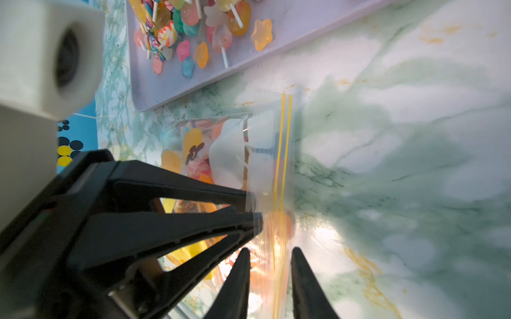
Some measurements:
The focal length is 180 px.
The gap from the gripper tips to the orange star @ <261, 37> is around fourteen centimetres.
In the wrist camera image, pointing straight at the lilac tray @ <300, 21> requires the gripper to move up.
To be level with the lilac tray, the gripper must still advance nine centimetres.
